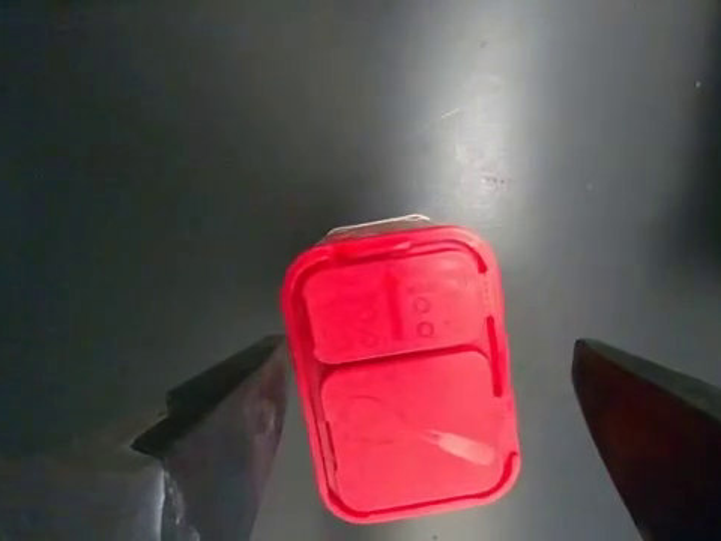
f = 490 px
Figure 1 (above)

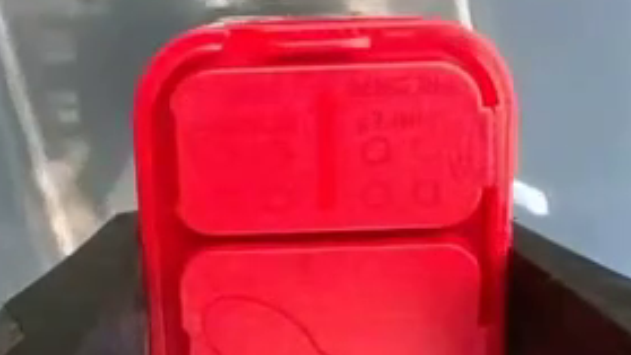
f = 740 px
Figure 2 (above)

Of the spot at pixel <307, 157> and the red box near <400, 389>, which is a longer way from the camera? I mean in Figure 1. spot at pixel <307, 157>
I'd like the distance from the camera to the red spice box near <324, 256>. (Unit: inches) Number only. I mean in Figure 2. 3.5
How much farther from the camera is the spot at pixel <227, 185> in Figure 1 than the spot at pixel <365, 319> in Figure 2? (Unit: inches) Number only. 3.6
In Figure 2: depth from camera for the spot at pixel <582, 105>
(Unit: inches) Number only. 8.5
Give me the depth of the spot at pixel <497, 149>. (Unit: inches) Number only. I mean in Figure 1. 7.0
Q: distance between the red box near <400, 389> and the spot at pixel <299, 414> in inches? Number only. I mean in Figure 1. 3.9
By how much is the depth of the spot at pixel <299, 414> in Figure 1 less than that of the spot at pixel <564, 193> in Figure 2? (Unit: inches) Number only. 1.2
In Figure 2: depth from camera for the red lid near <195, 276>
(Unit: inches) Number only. 3.5
